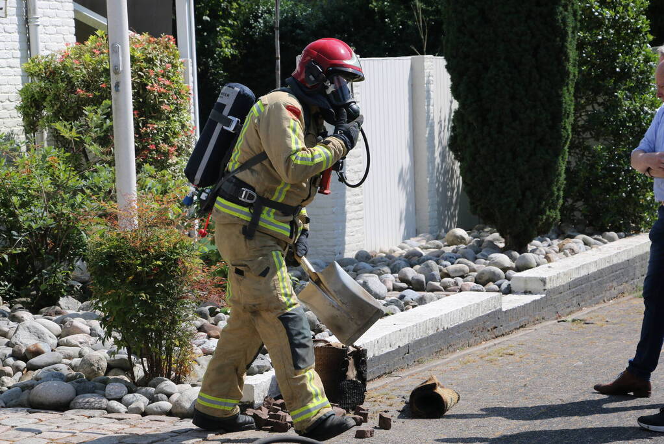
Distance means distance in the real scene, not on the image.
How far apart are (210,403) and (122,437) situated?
1.61 feet

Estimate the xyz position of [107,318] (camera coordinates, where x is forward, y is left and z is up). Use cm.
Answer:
(1034, 133, -57)

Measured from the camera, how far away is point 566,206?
22672 mm

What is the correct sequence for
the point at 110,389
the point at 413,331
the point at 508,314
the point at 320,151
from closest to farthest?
the point at 320,151
the point at 110,389
the point at 413,331
the point at 508,314

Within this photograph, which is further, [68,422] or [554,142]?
[554,142]

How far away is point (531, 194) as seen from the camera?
19.0 m

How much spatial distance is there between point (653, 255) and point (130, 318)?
3.03 meters

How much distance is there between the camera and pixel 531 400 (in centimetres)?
1031

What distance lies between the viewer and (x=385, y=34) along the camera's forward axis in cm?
4059

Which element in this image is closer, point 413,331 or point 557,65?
point 413,331

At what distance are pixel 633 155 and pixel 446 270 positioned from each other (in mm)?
7842

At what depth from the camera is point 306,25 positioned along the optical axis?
1588 inches

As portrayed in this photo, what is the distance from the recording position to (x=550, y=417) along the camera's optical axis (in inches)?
377

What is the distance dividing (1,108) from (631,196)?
7959 mm

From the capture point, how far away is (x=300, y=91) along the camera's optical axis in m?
8.91

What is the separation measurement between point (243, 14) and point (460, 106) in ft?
76.1

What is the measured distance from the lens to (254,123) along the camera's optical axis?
8.72m

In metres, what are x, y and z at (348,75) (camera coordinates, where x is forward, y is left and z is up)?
(9.03, -0.09, 0.76)

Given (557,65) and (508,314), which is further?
(557,65)

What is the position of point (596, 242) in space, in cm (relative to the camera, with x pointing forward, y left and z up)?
(2066, -314, -24)

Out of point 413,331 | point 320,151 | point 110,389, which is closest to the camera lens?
point 320,151

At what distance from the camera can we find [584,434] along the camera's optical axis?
8.89m

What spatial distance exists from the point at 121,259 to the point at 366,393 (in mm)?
1837
